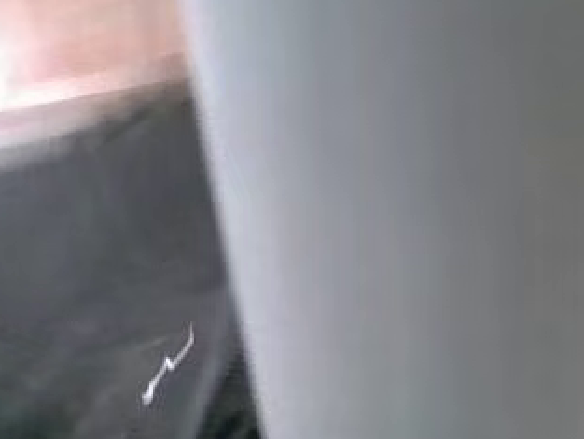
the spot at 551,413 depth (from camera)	5.6 centimetres
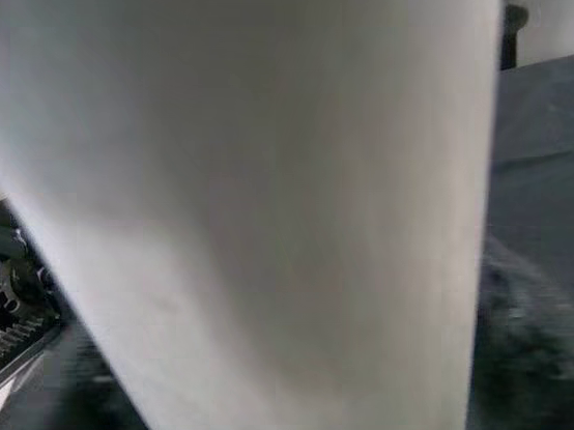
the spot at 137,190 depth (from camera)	4.9 centimetres
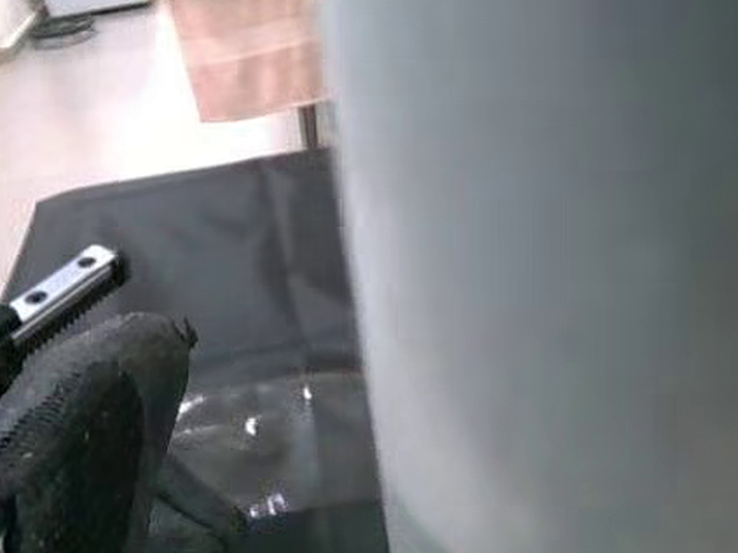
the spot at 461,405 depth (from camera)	7.2 centimetres
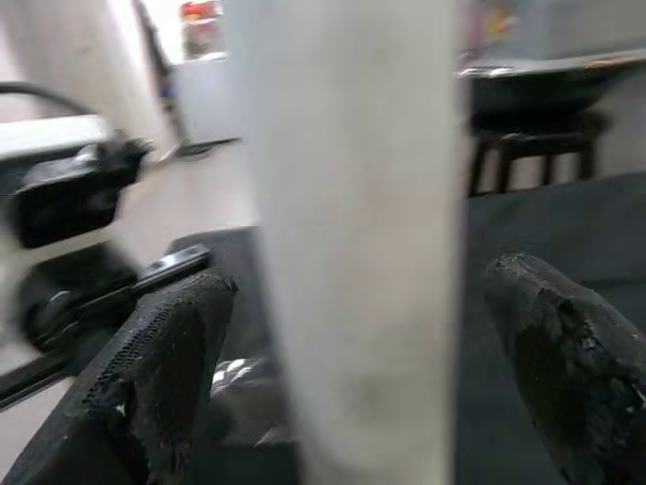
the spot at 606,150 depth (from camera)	86.7 centimetres
